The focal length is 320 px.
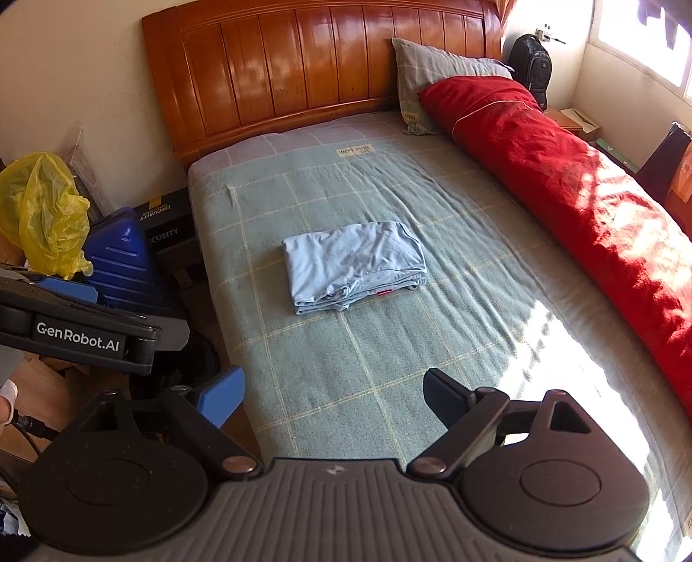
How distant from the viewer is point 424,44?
975 millimetres

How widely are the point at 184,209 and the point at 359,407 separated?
1.00 meters

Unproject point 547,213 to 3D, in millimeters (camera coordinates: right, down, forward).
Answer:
(549, -218, 687)

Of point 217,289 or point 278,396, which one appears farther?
point 217,289

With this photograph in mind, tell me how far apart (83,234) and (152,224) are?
0.57 meters

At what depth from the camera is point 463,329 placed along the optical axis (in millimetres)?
569

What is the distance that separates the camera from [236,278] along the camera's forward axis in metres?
0.65

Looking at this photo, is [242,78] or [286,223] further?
[242,78]

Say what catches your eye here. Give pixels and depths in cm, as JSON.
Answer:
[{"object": "black backpack", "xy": [531, 65], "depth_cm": 112.9}]

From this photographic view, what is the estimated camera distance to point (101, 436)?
2.21 inches

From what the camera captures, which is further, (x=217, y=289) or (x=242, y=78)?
(x=242, y=78)

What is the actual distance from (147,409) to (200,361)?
112.5cm

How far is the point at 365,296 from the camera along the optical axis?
1.982 feet

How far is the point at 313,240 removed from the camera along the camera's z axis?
66.4 centimetres

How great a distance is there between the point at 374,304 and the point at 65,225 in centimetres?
62.7

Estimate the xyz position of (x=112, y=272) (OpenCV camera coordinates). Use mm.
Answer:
(-652, -75, 787)

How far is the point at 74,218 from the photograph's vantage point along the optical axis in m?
0.46

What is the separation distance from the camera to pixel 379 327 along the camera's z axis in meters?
0.57
